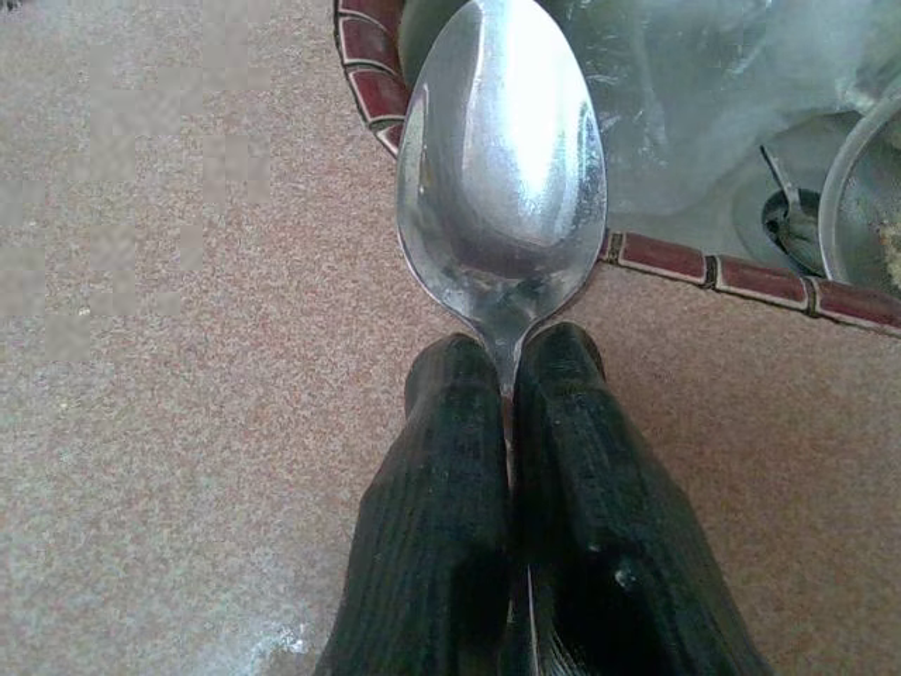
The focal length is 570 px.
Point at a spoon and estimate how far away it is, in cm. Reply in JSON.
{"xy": [501, 176], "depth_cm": 11.0}
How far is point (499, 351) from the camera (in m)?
0.11
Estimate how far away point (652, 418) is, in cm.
9.9
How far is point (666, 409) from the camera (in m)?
0.10
